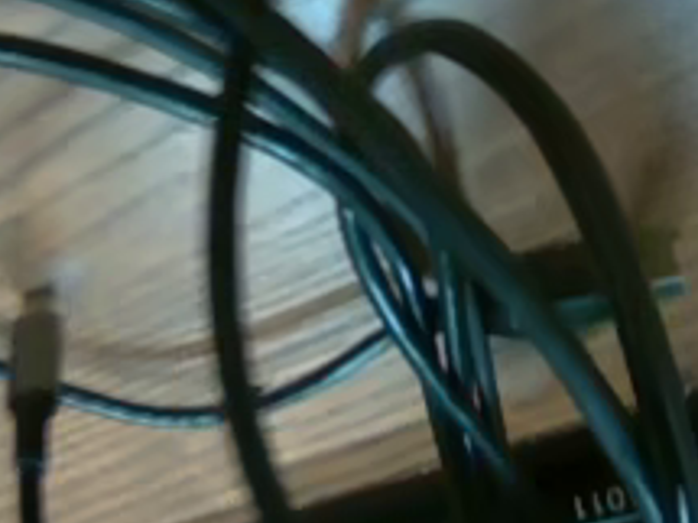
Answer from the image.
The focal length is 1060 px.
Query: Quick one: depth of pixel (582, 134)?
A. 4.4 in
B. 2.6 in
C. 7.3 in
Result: C.
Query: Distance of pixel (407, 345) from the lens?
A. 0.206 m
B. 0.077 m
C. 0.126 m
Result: A.
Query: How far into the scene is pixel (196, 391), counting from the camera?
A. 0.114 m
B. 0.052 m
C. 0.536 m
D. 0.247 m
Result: D.
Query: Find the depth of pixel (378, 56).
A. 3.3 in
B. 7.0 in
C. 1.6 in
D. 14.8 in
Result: B.
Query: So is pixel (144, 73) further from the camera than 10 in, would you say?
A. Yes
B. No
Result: B.
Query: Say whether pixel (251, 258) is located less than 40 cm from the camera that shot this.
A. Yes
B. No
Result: A.
